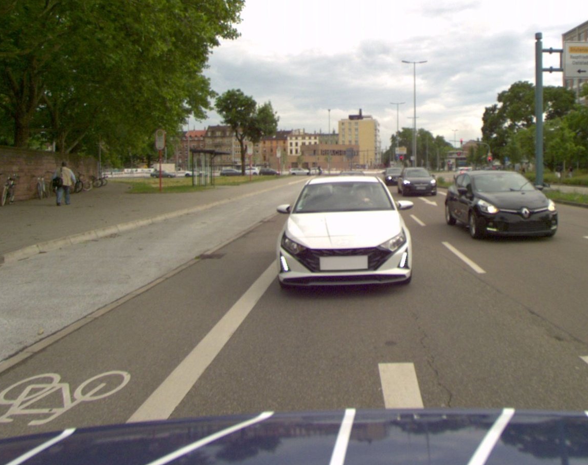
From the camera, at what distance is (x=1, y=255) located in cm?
937

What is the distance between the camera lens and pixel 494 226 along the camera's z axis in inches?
363

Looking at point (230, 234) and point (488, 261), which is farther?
point (230, 234)

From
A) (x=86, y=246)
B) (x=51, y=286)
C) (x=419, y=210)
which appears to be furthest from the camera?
(x=419, y=210)

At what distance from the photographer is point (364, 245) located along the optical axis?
5.65 m

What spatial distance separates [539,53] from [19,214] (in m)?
22.0

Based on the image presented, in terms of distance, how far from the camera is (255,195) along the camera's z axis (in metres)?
28.2

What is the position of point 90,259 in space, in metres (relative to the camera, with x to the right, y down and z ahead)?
(-3.90, 0.46, 9.92)

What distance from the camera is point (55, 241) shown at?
10.9 meters

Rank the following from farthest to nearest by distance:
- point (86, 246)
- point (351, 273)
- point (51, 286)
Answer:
point (86, 246) > point (51, 286) > point (351, 273)

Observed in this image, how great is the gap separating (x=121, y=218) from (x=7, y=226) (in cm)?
291

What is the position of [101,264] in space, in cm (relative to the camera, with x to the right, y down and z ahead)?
(-350, 53, 941)

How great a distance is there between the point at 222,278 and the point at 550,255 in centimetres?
579

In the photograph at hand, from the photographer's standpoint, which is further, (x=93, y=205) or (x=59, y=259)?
(x=93, y=205)

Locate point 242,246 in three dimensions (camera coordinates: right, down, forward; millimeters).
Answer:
(-1087, 283, 11061)

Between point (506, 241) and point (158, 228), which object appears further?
point (158, 228)

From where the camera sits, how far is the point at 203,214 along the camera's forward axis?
18094mm

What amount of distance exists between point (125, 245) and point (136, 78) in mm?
13115

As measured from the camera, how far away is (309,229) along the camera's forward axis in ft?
20.6

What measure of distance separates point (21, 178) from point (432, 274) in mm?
19029

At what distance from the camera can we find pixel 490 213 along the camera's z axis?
941 centimetres

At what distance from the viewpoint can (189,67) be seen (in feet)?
70.4

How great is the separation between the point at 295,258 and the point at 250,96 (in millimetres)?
54020
